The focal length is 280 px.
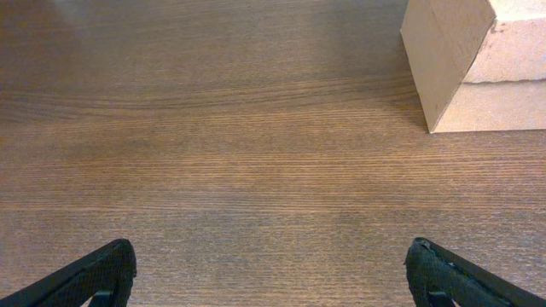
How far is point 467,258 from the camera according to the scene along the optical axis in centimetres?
17.4

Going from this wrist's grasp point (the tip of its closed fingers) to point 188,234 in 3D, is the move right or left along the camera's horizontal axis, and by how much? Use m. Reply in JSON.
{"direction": "left", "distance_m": 0.064}

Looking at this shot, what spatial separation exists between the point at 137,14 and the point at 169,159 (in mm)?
264

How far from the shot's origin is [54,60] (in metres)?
0.36

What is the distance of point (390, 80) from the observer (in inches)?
10.24

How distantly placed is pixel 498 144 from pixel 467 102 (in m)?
0.05

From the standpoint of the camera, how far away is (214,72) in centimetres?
30.0

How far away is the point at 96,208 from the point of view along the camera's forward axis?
0.23 meters

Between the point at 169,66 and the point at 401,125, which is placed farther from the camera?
the point at 169,66

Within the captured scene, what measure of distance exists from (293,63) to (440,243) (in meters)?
0.21

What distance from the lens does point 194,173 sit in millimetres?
236

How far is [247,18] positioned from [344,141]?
21.7cm

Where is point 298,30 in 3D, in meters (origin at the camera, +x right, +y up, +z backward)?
(0.028, 0.144, -0.319)

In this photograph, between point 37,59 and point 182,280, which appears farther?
point 37,59

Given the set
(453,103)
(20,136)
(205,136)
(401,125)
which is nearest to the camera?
(453,103)

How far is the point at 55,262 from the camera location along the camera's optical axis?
21.1 cm

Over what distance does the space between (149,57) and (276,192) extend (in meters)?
0.24

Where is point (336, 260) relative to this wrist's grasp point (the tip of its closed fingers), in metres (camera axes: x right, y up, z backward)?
(0.043, -0.037, -0.090)

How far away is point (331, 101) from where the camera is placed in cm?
25.6

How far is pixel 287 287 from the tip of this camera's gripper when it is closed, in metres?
0.10

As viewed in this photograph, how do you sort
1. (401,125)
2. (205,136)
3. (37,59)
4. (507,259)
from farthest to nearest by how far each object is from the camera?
(37,59)
(205,136)
(401,125)
(507,259)

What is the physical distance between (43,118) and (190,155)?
19.0cm

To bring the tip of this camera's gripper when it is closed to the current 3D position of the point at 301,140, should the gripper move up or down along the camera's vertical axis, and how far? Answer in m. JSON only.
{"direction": "up", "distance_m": 0.046}

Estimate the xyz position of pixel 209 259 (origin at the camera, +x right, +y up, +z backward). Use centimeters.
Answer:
(-4.6, -7.5, -19.7)

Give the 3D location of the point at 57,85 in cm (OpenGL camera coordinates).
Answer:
(-25.9, 8.2, -32.8)

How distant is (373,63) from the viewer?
275mm

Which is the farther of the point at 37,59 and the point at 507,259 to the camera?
the point at 37,59
